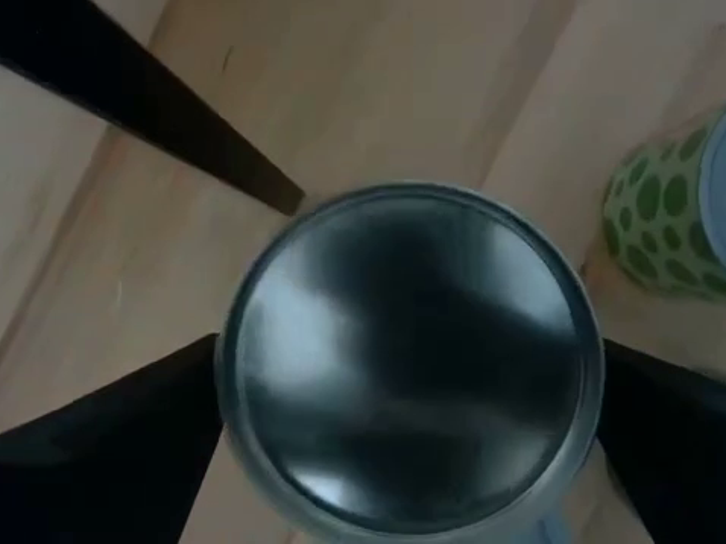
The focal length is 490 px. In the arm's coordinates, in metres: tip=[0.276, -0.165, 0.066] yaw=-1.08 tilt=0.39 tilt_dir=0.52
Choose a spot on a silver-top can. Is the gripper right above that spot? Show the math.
Silver-top can: at (410, 354)
Spot straight below the gripper: (413, 360)
Offset right in the image ≈ -0.003 m
Offset up in the image ≈ 0.004 m
Image right, in the arm's axes = (cos(yaw), sin(yaw)) = (cos(-1.08), sin(-1.08)) = (0.471, -0.882)
Image up, in the arm's axes = (-sin(yaw), cos(yaw)) = (0.882, 0.471)
Move = offset right × image right + offset up × image up = -0.003 × (0.471, -0.882) + 0.004 × (0.882, 0.471) = (0.002, 0.005) m
New position = tip + move = (0.276, -0.165) + (0.002, 0.005) = (0.278, -0.160) m
Distance to move = √(0.002² + 0.005²) = 0.005 m
Lined up (within 0.02 m)? 0.005 < 0.02, so yes
